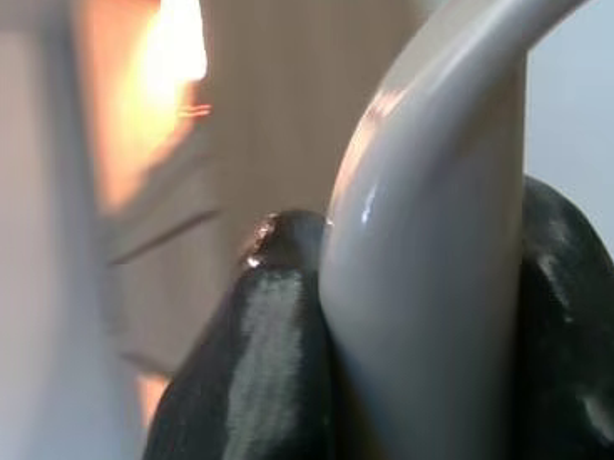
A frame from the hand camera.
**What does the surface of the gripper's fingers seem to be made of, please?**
They seem to be made of a dark, shiny rubber or plastic.

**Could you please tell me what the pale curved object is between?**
It is between the two dark gripper fingers.

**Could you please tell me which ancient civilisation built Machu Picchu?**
The Inca

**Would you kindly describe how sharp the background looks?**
Very blurry and out of focus.

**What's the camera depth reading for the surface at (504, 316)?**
0.066m

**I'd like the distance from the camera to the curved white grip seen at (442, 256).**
0.061m

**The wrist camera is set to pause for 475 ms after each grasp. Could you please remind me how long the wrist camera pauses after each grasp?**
475 ms

